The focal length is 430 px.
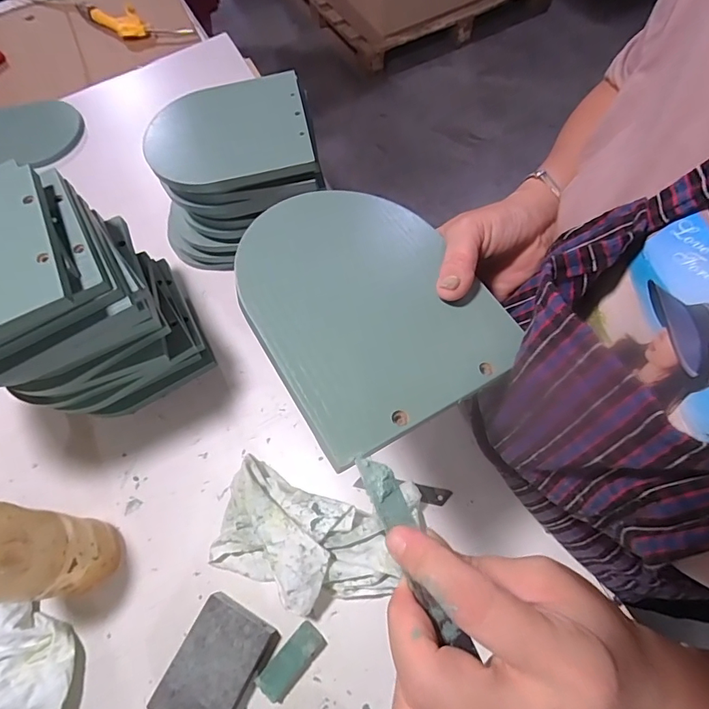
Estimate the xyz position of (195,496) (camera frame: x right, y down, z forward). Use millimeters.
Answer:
(-175, 157, 477)

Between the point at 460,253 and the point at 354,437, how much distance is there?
136 mm

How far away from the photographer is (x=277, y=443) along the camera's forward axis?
1.611ft

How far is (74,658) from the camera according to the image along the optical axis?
1.331ft

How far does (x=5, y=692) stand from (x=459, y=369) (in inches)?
19.22

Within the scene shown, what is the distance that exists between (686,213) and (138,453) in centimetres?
53.7

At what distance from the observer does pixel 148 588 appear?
44.1 centimetres

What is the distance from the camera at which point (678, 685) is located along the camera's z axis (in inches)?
7.30

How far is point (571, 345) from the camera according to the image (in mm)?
212

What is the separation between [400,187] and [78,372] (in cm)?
175.0

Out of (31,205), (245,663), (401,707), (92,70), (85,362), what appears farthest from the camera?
(92,70)

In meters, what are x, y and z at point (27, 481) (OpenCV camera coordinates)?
(-0.374, 0.146, 0.501)

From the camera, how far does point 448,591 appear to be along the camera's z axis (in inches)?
6.31

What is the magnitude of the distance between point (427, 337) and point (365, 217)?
10.0cm

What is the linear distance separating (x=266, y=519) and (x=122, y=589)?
0.596 feet

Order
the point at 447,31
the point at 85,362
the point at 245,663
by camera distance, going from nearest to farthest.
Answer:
the point at 245,663 < the point at 85,362 < the point at 447,31

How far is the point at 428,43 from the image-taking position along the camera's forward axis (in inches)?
89.58

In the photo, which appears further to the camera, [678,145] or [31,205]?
[31,205]

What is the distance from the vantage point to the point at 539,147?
1954mm

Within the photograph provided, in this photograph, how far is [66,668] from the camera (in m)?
0.400

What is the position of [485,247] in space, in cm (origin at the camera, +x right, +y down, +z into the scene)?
(8.7, -7.0, 28.4)

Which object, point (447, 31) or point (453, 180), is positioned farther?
point (447, 31)

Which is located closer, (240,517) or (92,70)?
(240,517)
